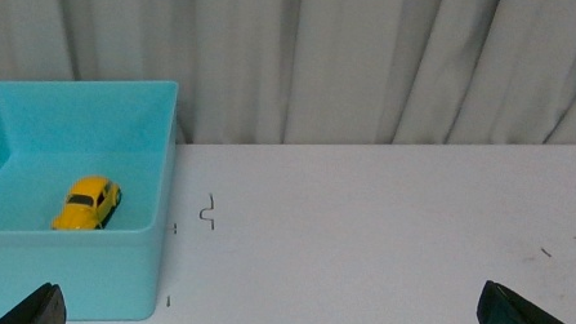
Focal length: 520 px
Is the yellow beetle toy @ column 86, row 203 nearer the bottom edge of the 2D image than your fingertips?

no

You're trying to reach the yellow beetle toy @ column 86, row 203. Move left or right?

left

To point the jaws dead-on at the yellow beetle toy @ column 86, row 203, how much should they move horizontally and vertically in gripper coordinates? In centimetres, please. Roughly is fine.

13 left and 20 down

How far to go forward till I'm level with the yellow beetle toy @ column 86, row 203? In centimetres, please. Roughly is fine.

34

